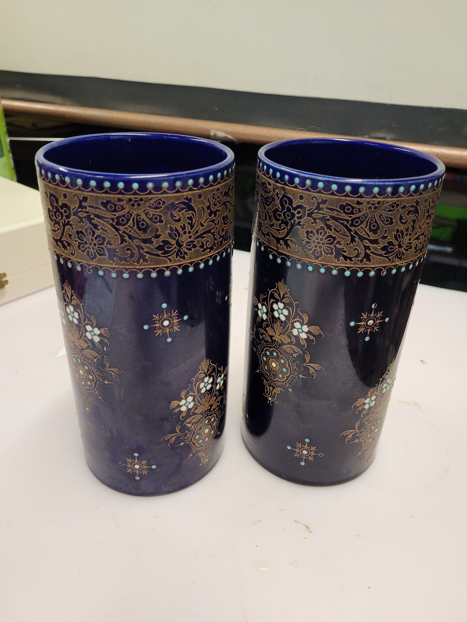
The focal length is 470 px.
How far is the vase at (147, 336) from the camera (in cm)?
29.6
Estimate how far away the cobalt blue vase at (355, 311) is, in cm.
31.1
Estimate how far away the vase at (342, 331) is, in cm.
31.1
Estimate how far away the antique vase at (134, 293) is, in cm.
29.6
